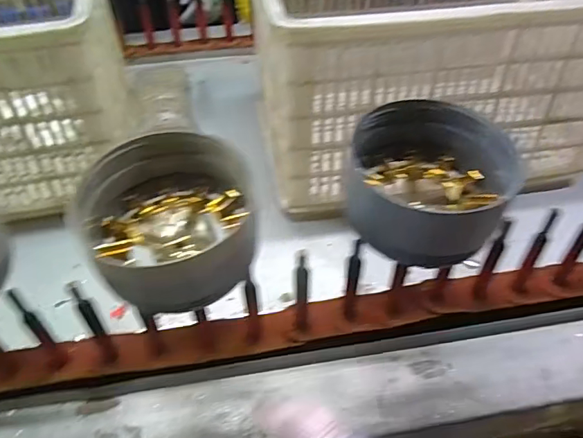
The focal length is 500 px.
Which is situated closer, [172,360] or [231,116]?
[172,360]

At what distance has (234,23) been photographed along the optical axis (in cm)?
100.4

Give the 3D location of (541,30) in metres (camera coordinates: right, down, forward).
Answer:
(0.287, -0.217, 0.573)

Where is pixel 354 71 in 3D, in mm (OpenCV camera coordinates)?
(71, -167, 564)

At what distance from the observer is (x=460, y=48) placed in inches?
22.34

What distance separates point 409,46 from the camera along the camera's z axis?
1.831 feet

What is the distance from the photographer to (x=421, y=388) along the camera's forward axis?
532 millimetres

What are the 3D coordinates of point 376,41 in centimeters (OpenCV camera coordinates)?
(9.3, -19.5, 54.8)

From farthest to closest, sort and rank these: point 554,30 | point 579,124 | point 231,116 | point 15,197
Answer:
point 231,116, point 579,124, point 554,30, point 15,197

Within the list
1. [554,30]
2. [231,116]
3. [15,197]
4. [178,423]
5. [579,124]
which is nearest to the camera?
[15,197]

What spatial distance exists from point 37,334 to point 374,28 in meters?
0.459

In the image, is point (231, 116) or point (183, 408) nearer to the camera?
point (183, 408)

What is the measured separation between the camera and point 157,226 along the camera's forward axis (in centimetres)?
43.7

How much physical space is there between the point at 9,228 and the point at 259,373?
11.43 inches

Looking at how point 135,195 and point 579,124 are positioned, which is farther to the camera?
point 579,124

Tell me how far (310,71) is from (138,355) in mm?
359

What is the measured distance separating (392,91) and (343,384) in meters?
0.340

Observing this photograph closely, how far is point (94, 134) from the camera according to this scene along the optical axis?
63.2 cm

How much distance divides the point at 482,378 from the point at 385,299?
132 millimetres

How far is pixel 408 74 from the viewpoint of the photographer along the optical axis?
581 millimetres

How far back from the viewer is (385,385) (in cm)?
53.2

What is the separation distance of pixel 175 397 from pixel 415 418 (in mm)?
250

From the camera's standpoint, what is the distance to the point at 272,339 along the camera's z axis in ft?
1.799
